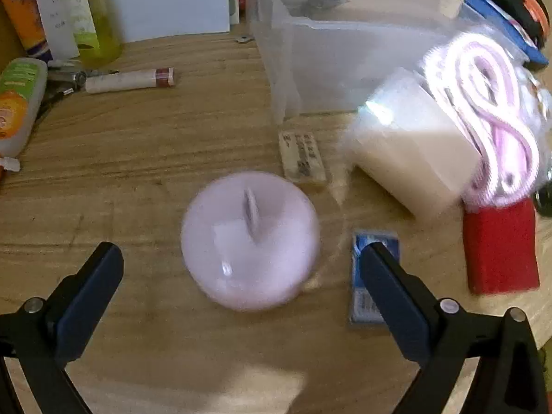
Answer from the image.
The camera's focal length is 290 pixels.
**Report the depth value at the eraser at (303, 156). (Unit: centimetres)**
16.8

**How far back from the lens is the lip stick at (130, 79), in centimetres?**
22.0

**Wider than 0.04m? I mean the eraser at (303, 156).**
no

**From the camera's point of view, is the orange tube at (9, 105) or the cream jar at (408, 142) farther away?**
orange tube

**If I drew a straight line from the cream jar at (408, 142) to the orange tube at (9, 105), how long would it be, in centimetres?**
28.8

